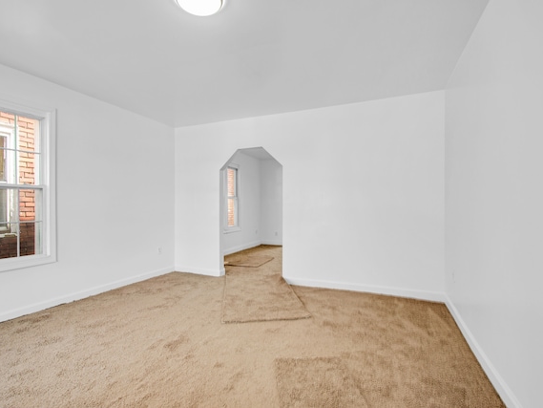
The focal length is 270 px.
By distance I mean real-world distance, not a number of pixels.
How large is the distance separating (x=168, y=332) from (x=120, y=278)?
5.89 ft

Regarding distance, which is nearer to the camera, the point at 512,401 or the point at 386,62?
the point at 512,401

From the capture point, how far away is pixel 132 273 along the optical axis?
402 cm

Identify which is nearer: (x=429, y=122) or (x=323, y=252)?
(x=429, y=122)

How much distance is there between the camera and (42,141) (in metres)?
3.10

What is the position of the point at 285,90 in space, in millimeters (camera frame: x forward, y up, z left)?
(3176, 1346, -176)

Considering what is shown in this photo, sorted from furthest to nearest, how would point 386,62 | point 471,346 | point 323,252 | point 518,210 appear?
point 323,252 → point 386,62 → point 471,346 → point 518,210

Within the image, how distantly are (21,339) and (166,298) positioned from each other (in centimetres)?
132

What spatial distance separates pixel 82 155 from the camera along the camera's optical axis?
339 centimetres

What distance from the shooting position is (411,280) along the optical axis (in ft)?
10.7

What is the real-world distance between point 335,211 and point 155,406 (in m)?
2.81

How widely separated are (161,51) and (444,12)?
2265 millimetres

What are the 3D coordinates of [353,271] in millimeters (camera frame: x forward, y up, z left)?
(3562, -909, -1106)

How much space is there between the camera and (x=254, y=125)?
4.16 meters

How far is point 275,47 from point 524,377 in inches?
109

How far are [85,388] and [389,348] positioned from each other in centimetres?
220

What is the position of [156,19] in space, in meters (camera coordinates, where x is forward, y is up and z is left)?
(1.99, 1.35, 0.83)

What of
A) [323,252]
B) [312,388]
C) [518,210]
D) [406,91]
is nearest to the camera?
[518,210]

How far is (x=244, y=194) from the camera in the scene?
700 cm

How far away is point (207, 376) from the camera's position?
186 centimetres

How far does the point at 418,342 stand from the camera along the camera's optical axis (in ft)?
7.35

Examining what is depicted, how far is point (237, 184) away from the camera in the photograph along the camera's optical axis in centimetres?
674
